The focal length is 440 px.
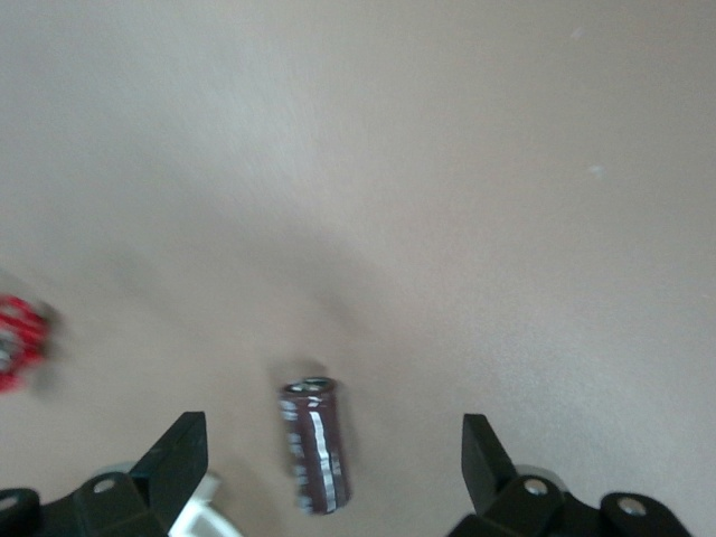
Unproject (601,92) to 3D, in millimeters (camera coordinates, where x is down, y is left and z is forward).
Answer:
(-94, -124, 222)

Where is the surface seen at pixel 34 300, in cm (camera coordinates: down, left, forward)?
(1.5, 17.9, 23.4)

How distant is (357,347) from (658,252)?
0.551ft

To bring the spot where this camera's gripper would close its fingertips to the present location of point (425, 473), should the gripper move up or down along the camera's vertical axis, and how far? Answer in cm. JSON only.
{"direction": "down", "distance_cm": 4.9}

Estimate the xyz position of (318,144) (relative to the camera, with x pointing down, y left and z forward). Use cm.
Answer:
(-6.7, 2.3, 22.6)

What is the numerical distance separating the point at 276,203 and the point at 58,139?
0.397ft

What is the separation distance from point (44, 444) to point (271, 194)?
19.0 centimetres

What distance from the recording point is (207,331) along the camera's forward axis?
0.235 meters

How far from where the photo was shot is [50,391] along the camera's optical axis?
238 mm

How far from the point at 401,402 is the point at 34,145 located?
240 millimetres

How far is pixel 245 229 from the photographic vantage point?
0.755 ft

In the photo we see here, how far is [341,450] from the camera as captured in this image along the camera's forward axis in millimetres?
218

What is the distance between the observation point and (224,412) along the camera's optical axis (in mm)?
238

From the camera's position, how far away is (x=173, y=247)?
0.760 ft

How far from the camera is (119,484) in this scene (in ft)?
0.350

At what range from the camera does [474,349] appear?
0.234 meters

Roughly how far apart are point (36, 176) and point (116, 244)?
5.6cm

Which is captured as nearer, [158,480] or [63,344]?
[158,480]

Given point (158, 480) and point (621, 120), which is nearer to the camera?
point (158, 480)

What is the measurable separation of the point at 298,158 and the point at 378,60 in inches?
2.56

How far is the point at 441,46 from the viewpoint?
0.222 m

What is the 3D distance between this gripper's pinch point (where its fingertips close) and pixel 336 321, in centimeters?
7.8

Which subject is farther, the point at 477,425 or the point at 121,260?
the point at 121,260

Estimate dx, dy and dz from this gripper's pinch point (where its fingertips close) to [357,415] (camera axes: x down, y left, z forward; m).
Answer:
(0.016, -0.008, 0.073)

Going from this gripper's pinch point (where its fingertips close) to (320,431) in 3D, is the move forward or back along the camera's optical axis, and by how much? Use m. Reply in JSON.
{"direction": "forward", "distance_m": 0.049}
